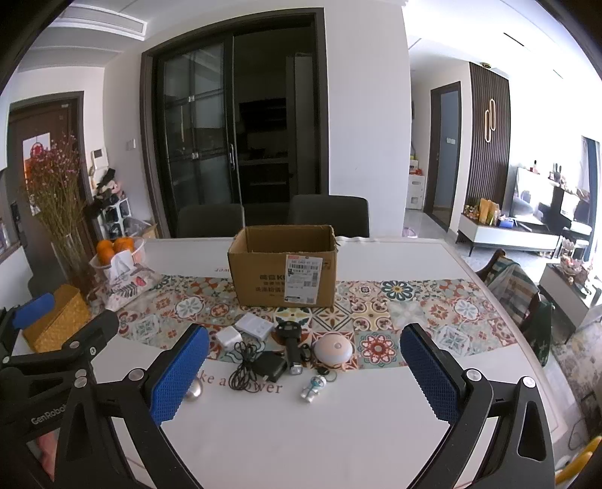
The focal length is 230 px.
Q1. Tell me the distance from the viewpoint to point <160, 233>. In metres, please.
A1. The depth is 1.904 metres.

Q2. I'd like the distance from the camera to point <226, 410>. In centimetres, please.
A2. Looks like 31.7 centimetres.

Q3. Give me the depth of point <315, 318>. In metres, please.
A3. Close to 0.523 metres.

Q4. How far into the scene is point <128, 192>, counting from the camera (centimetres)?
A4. It's about 170.5 centimetres away.

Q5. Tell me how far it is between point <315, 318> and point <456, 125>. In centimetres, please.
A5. Around 369.1 centimetres, point to point.

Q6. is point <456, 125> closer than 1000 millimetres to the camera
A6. no

